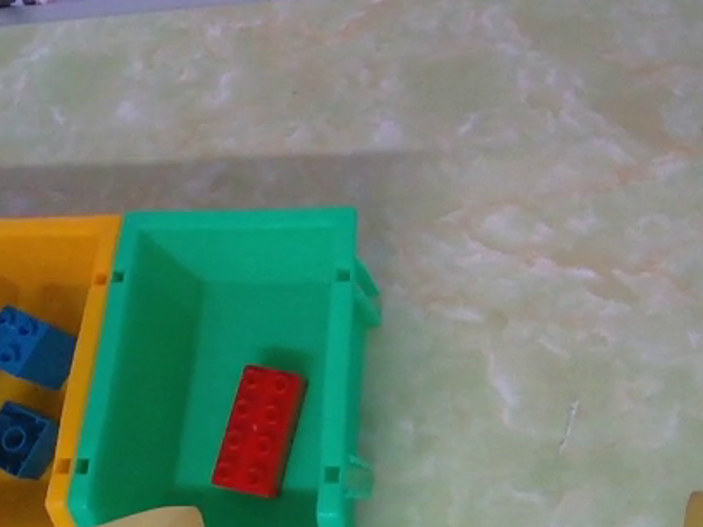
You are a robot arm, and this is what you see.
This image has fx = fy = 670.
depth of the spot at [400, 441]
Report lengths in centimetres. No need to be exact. 36 cm
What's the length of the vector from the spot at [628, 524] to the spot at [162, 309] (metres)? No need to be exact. 0.26 m
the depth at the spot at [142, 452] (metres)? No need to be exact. 0.34 m
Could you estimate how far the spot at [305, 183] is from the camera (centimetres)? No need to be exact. 43 cm
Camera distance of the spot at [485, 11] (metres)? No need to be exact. 0.44 m
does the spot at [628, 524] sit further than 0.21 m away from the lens Yes
